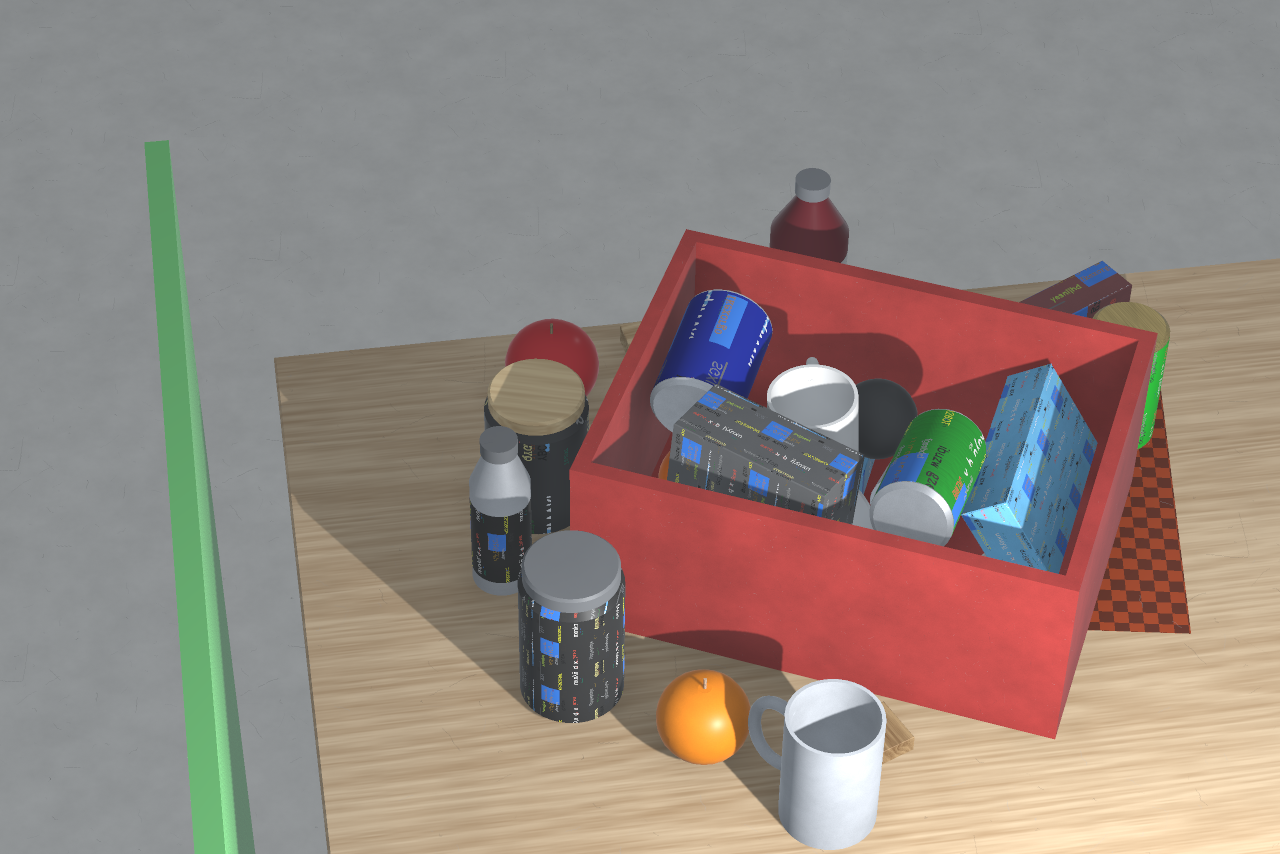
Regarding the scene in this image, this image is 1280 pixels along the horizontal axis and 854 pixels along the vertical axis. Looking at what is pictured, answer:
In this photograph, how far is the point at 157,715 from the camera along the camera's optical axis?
3412 mm

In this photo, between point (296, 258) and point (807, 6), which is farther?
point (807, 6)

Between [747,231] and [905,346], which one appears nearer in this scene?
[905,346]

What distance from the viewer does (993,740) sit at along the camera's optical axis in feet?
7.917

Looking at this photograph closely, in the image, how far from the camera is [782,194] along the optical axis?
4.064 meters

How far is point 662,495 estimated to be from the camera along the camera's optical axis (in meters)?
2.367

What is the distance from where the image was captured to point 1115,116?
4190 millimetres

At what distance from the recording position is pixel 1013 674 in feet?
7.805

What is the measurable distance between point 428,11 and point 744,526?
211.9 centimetres

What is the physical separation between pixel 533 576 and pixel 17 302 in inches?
68.14

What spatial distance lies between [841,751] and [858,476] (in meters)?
0.215

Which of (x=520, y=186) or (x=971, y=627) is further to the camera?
(x=520, y=186)

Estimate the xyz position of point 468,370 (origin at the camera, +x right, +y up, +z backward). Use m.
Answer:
(-0.150, 0.049, -2.707)

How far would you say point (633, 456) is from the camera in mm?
2528

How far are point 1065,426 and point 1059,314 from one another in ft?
0.300

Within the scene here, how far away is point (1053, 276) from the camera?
3954 mm

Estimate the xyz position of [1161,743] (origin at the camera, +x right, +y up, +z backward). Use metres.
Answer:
(0.407, -0.247, -2.413)
